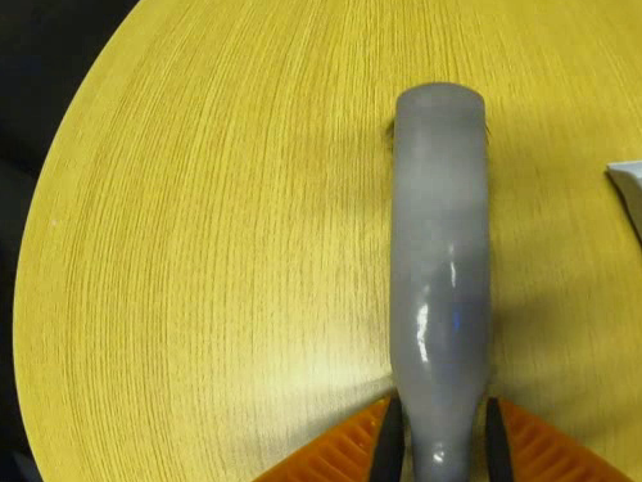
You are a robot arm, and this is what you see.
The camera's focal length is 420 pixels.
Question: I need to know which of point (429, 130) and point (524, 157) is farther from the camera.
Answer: Point (524, 157)

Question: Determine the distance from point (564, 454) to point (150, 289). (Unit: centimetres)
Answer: About 18.4 cm

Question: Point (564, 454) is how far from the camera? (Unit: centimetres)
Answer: About 8.6 cm

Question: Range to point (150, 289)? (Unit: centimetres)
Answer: About 18.7 cm

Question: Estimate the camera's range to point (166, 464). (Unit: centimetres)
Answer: About 16.2 cm

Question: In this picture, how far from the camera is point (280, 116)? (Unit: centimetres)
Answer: About 20.4 cm

